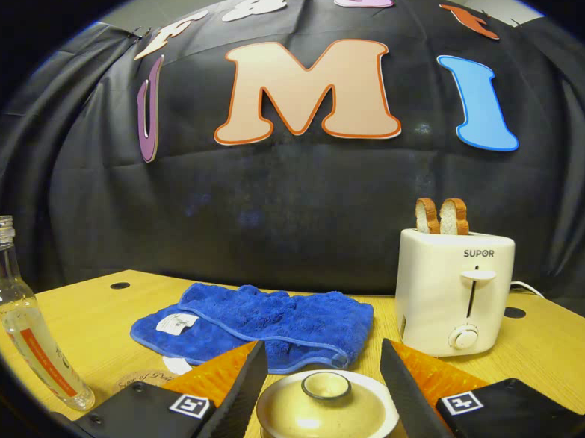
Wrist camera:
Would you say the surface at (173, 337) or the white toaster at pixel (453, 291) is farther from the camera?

The surface at (173, 337)

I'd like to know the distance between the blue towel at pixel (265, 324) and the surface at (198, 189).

Roughly 372 millimeters

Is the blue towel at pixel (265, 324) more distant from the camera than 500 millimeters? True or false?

False

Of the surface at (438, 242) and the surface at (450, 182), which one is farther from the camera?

The surface at (450, 182)

